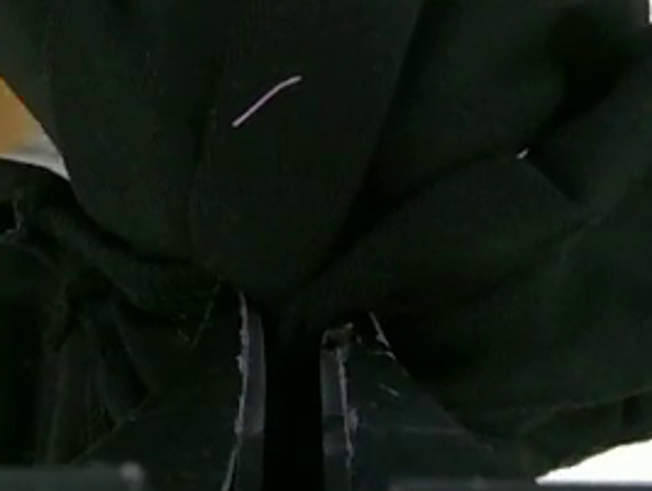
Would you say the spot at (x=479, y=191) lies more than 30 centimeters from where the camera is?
no
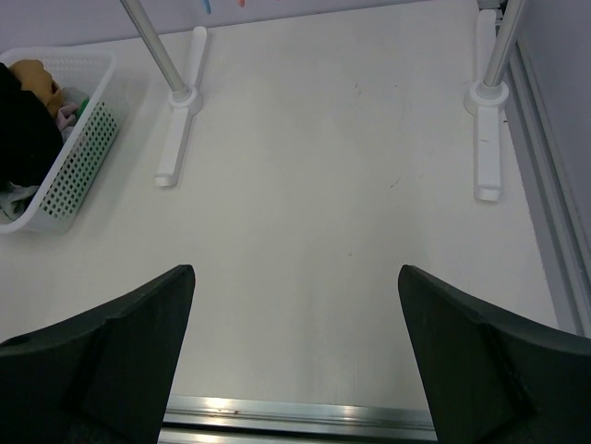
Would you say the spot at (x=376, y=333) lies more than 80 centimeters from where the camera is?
no
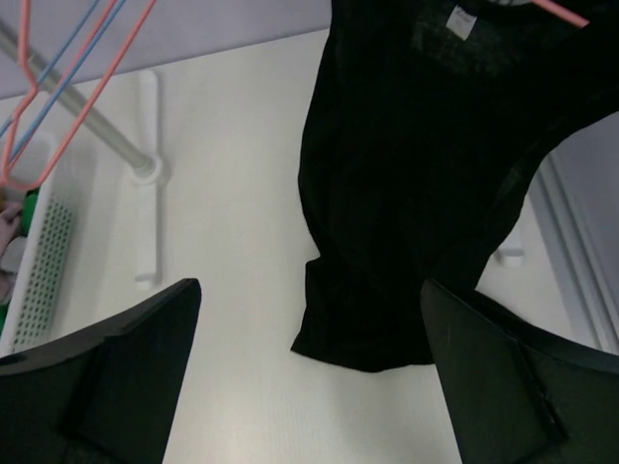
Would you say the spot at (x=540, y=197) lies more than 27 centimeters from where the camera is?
yes
